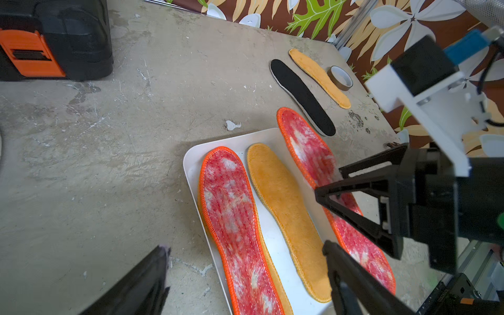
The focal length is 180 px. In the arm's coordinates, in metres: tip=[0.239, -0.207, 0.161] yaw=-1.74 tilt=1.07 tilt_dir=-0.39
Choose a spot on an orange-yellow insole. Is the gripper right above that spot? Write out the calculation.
Orange-yellow insole: pixel (286, 218)
Going straight down, the gripper lands at: (204, 264)
Gap right in the picture ≈ 0.112 m
Gap up in the picture ≈ 0.057 m
Picture right, in the arm's axes = (cos(yaw), sin(yaw)) = (cos(-1.74), sin(-1.74)) = (-0.168, -0.986)
Picture up, in the arm's axes = (-sin(yaw), cos(yaw)) = (0.986, -0.168)
Move = gap right * picture right + gap up * picture up = 0.112 * (-0.168, -0.986) + 0.057 * (0.986, -0.168) = (0.037, -0.120) m
New position = tip + move = (0.239, -0.207) + (0.037, -0.120) = (0.276, -0.327) m
Distance to move = sqrt(0.037^2 + (-0.120)^2) = 0.126 m
Lined up (within 0.02 m)? 0.126 >= 0.02, so no
